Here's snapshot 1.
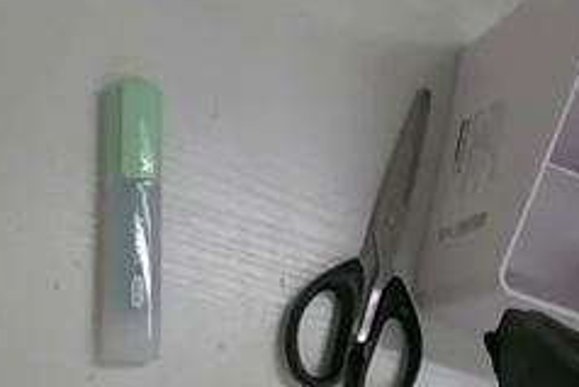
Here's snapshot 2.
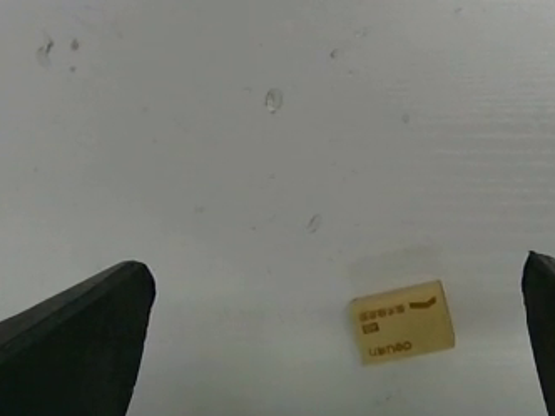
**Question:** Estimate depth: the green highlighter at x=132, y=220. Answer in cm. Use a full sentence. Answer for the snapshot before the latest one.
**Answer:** Measured from the camera, the green highlighter at x=132, y=220 is 38.8 centimetres away.

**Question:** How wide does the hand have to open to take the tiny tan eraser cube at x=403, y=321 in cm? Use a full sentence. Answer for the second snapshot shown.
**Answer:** Edge to edge, the tiny tan eraser cube at x=403, y=321 spans 2.3 centimetres.

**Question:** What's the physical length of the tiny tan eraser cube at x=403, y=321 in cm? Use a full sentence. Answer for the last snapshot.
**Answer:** The object referred to as the tiny tan eraser cube at x=403, y=321 is roughly 3.3 centimetres long.

